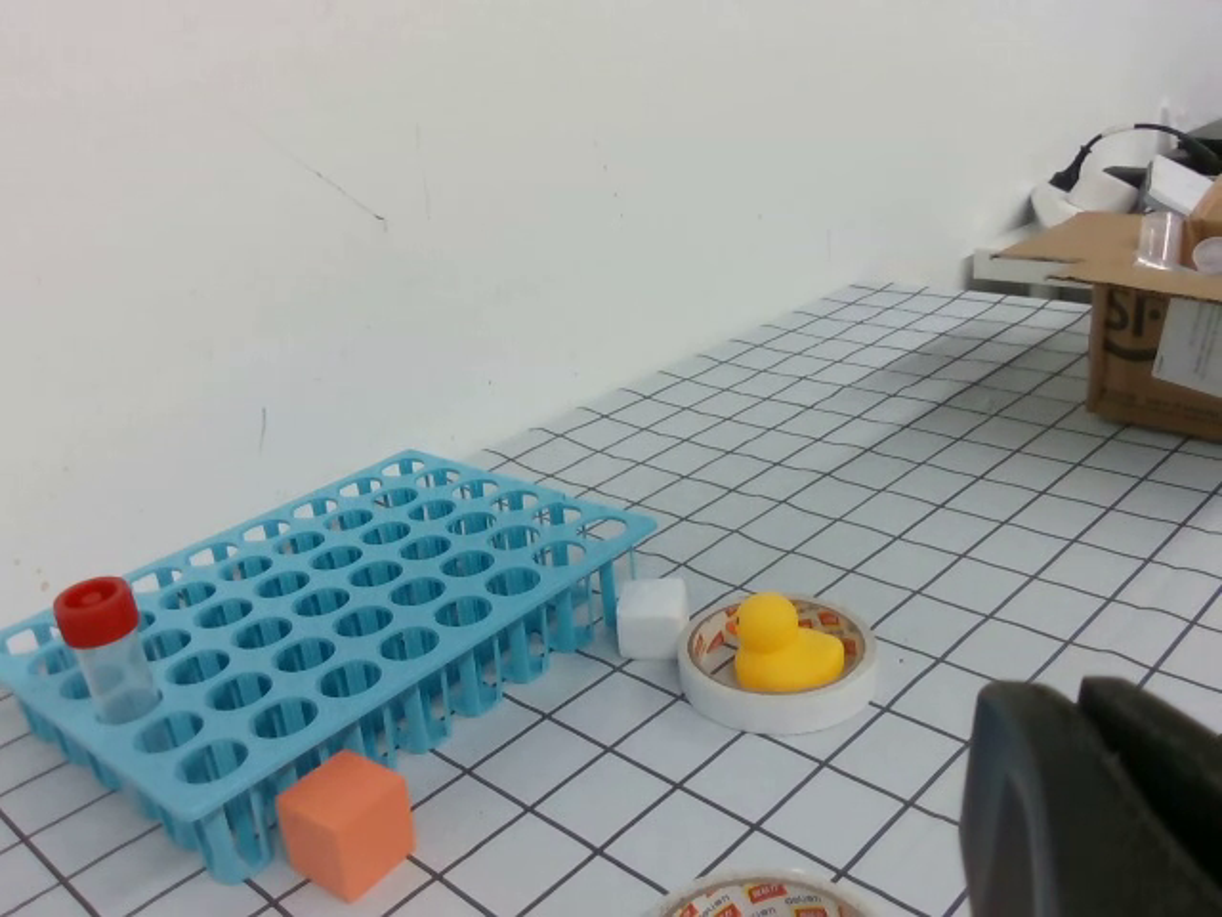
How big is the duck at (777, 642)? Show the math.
Physical size ≈ 4.6 cm
Edges: (739, 642), (841, 642)
Apparent size = 841 − 739 = 102 px
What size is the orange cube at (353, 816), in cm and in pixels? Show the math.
Physical size ≈ 5.4 cm
Edges: (294, 868), (400, 777)
Apparent size = √((400 − 294)² + (868 − 777)²) = 140 px
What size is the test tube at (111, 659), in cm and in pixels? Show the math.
Physical size ≈ 5.9 cm
Edges: (85, 581), (131, 719)
Apparent size = √((131 − 85)² + (719 − 581)²) = 145 px
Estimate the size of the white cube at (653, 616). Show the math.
Physical size ≈ 3.9 cm
Edges: (653, 579), (653, 658)
Apparent size = 658 − 579 = 79 px
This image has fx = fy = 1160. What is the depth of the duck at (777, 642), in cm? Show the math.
Depth = focal length × physical size ÷ apparent size = 1160 × 4.6 ÷ 102 = 52.3 cm
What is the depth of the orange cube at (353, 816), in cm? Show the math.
Depth = focal length × physical size ÷ apparent size = 1160 × 5.4 ÷ 140 = 44.7 cm
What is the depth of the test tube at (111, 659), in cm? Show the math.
Depth = focal length × physical size ÷ apparent size = 1160 × 5.9 ÷ 145 = 47.2 cm
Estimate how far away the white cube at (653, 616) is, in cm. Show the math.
Depth = focal length × physical size ÷ apparent size = 1160 × 3.9 ÷ 79 = 57.3 cm
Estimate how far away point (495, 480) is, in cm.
67.8
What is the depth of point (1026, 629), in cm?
57.3
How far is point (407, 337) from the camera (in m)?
0.78
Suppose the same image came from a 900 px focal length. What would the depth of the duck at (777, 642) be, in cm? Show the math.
Depth = focal length × physical size ÷ apparent size = 900 × 4.6 ÷ 102 = 40.6 cm
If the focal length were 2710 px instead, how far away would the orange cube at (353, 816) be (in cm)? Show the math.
Depth = focal length × physical size ÷ apparent size = 2710 × 5.4 ÷ 140 = 104.5 cm
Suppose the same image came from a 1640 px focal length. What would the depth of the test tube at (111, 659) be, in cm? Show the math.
Depth = focal length × physical size ÷ apparent size = 1640 × 5.9 ÷ 145 = 66.7 cm
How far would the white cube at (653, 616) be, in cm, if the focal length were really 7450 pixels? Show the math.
Depth = focal length × physical size ÷ apparent size = 7450 × 3.9 ÷ 79 = 367.8 cm
